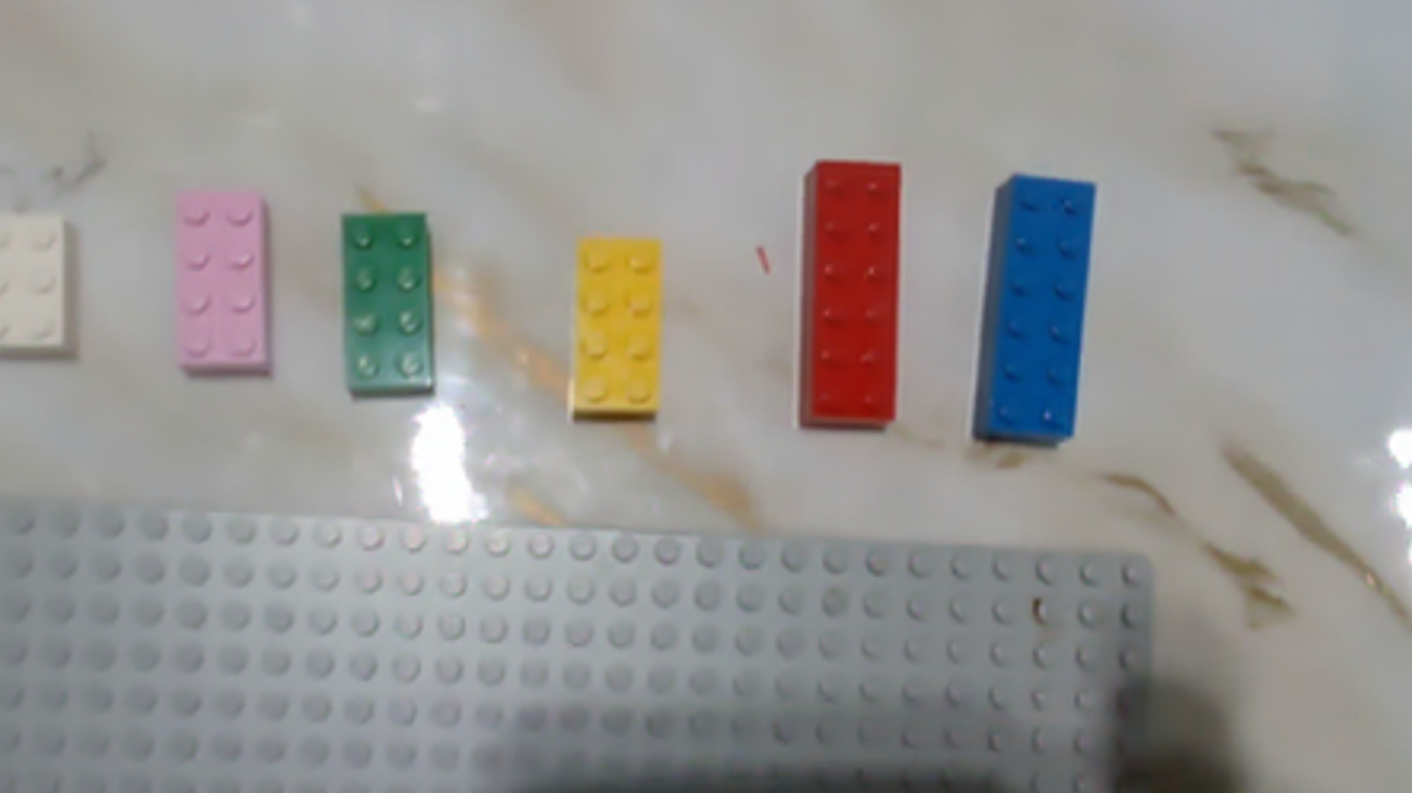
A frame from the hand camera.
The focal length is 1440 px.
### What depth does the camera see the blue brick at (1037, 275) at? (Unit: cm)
27.0 cm

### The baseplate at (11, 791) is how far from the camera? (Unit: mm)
264 mm

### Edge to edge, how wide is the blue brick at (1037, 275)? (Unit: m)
0.018 m

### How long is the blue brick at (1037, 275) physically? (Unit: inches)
2.0 in

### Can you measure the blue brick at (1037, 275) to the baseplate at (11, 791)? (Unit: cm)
21.2 cm

